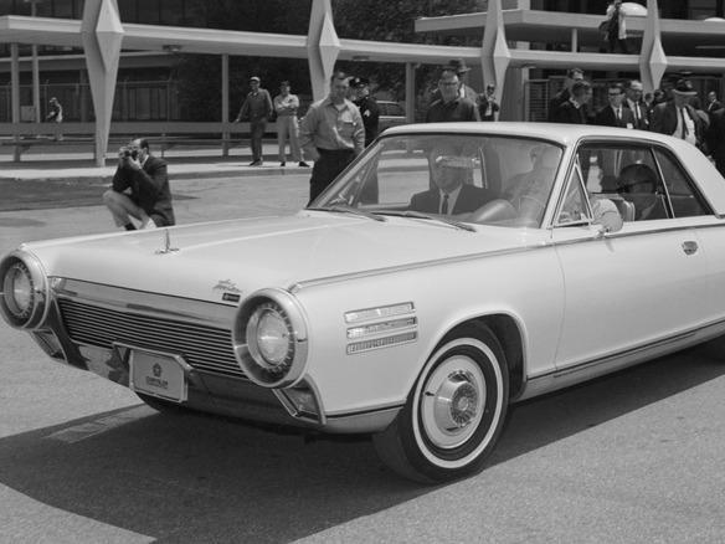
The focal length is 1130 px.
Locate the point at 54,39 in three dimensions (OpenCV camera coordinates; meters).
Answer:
(-6.78, -5.12, 25.09)

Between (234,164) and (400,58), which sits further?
(400,58)

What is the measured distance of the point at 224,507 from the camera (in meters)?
4.39

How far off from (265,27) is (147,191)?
42390 millimetres

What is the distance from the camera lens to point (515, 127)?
587cm

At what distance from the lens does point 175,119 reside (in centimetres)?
5010

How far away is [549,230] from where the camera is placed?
17.3 ft

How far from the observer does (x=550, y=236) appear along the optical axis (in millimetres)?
5231

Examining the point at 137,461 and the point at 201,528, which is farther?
the point at 137,461

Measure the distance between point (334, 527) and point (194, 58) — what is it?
156ft

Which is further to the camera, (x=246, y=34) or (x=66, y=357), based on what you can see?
(x=246, y=34)

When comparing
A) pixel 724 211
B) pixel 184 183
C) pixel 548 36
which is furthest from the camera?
pixel 548 36

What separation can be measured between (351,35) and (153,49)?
68.5 feet

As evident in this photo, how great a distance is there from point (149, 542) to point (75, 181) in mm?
17745

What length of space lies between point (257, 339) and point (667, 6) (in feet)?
169

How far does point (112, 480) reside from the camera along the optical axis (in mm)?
4731

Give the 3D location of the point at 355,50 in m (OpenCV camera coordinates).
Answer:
(-0.18, -5.80, 29.67)

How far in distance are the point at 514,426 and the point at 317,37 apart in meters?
22.3

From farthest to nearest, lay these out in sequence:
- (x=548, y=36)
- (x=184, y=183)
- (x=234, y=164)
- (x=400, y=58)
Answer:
(x=548, y=36)
(x=400, y=58)
(x=234, y=164)
(x=184, y=183)

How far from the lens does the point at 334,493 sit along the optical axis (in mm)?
4571

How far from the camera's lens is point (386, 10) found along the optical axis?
47.8m

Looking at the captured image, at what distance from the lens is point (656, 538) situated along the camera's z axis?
160 inches

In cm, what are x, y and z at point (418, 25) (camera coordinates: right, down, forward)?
(212, -924, 4243)
